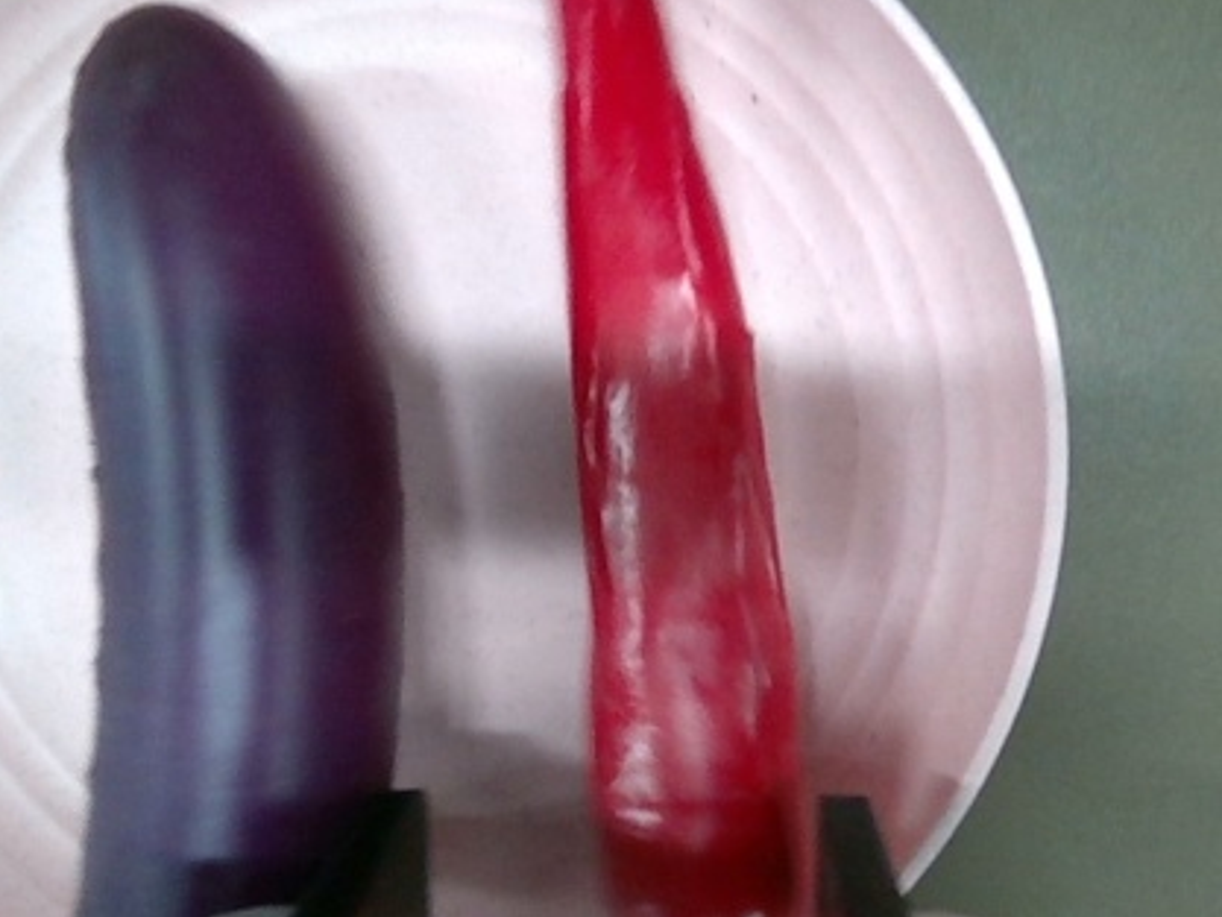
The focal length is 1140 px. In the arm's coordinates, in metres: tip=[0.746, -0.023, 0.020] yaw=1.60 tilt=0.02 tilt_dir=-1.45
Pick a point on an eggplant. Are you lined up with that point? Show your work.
Eggplant: pixel (227, 555)
Where the gripper would land: (620, 849)
Gap right in the picture ≈ -0.047 m
Gap up in the picture ≈ 0.048 m
Picture right, in the arm's axes = (cos(yaw), sin(yaw)) = (cos(1.60), sin(1.60)) = (-0.029, 1.000)
Picture up, in the arm's axes = (-sin(yaw), cos(yaw)) = (-1.000, -0.029)
Move = gap right * picture right + gap up * picture up = -0.047 * (-0.029, 1.000) + 0.048 * (-1.000, -0.029) = (-0.047, -0.048) m
New position = tip + move = (0.746, -0.023) + (-0.047, -0.048) = (0.699, -0.071) m
Distance to move = sqrt((-0.047)^2 + (-0.048)^2) = 0.067 m
Lined up (within 0.02 m)? 0.067 >= 0.02, so no
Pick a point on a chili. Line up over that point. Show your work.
Chili: pixel (669, 437)
Where the gripper would land: (620, 849)
Gap right in the picture ≈ 0.009 m
Gap up in the picture ≈ 0.060 m
Picture right, in the arm's axes = (cos(yaw), sin(yaw)) = (cos(1.60), sin(1.60)) = (-0.029, 1.000)
Picture up, in the arm's axes = (-sin(yaw), cos(yaw)) = (-1.000, -0.029)
Move = gap right * picture right + gap up * picture up = 0.009 * (-0.029, 1.000) + 0.060 * (-1.000, -0.029) = (-0.060, 0.007) m
New position = tip + move = (0.746, -0.023) + (-0.060, 0.007) = (0.686, -0.016) m
Distance to move = sqrt((-0.060)^2 + 0.007^2) = 0.060 m
Lined up before the move (within 0.02 m)? 0.060 >= 0.02, so no
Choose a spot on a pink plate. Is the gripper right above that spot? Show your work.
Pink plate: pixel (915, 291)
Where the gripper would land: (620, 849)
Gap right in the picture ≈ 0.046 m
Gap up in the picture ≈ 0.080 m
Picture right, in the arm's axes = (cos(yaw), sin(yaw)) = (cos(1.60), sin(1.60)) = (-0.029, 1.000)
Picture up, in the arm's axes = (-sin(yaw), cos(yaw)) = (-1.000, -0.029)
Move = gap right * picture right + gap up * picture up = 0.046 * (-0.029, 1.000) + 0.080 * (-1.000, -0.029) = (-0.081, 0.044) m
New position = tip + move = (0.746, -0.023) + (-0.081, 0.044) = (0.665, 0.021) m
Distance to move = sqrt((-0.081)^2 + 0.044^2) = 0.092 m
Lined up (within 0.02 m)? 0.092 >= 0.02, so no
